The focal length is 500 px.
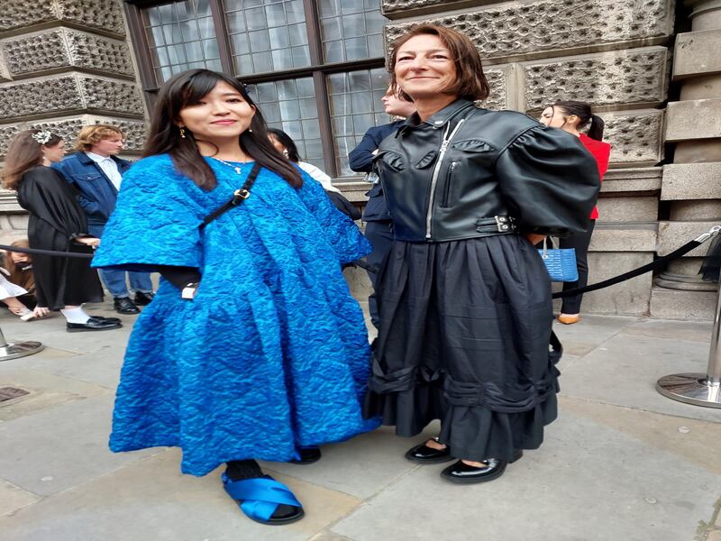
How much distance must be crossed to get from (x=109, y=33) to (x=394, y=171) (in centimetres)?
522

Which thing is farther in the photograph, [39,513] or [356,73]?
[356,73]

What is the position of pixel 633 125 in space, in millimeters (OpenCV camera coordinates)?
(2041, -1083, 3736)

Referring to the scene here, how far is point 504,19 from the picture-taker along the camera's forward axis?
3.81m

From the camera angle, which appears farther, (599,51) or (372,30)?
(372,30)

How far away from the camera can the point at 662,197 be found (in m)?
3.70

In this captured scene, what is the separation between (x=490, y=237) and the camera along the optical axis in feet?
5.63

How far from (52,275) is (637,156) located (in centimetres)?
502

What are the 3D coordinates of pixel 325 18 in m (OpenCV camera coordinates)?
(-0.34, -2.48, 4.92)

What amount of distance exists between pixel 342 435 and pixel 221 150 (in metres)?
1.18

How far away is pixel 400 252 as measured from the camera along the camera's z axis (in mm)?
1890

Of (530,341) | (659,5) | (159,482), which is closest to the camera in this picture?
(530,341)

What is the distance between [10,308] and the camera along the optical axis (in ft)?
17.5

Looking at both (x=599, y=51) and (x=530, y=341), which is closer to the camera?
(x=530, y=341)

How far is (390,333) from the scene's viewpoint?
191 centimetres

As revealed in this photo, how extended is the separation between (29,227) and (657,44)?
5.31 metres

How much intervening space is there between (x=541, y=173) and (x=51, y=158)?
14.6 feet

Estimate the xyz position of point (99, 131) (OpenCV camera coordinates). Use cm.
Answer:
(-236, -126, 451)

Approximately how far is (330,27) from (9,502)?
180 inches

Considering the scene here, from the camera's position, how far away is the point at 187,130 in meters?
1.84

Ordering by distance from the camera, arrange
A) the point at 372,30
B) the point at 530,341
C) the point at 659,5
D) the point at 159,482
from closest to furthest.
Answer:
the point at 530,341, the point at 159,482, the point at 659,5, the point at 372,30

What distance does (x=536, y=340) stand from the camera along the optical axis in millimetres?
1721

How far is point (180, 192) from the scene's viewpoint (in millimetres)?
1698
